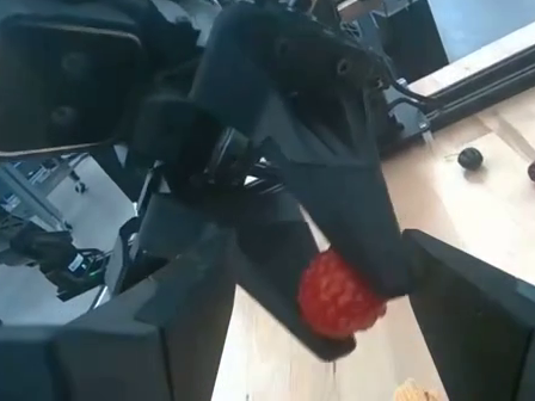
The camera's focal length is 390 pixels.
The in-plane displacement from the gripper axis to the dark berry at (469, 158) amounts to 18 centimeters right and 6 centimeters down.
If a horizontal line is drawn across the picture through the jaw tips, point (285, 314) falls below it.
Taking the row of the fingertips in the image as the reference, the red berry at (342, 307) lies below it.
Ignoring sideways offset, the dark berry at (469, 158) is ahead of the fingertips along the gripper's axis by 32 centimeters.
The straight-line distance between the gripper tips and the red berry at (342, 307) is 2 centimeters.
